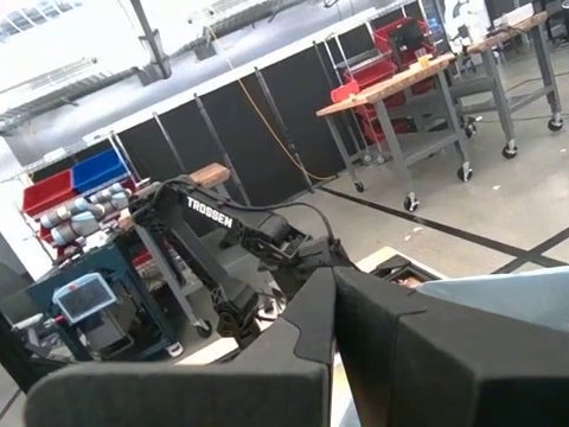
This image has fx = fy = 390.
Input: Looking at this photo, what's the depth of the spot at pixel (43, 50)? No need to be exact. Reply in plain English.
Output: The camera is separated from the spot at pixel (43, 50) by 3.8 metres.
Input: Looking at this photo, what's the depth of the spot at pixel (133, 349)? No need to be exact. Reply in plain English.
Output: The camera is separated from the spot at pixel (133, 349) by 2.7 metres.
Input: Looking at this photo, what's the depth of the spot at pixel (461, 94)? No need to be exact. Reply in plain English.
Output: The camera is separated from the spot at pixel (461, 94) by 3.4 metres.
